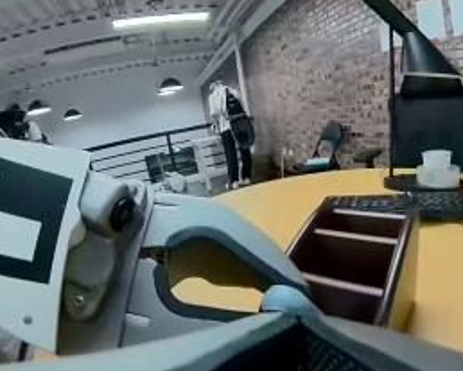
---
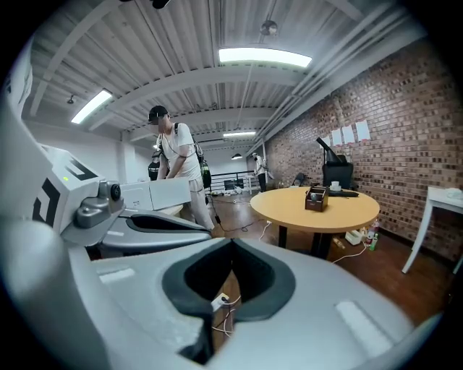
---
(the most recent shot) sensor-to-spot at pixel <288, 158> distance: 3.35 m
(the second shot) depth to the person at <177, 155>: 1.03 m
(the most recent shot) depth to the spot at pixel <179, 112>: 2.70 m
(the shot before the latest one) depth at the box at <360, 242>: 0.22 m
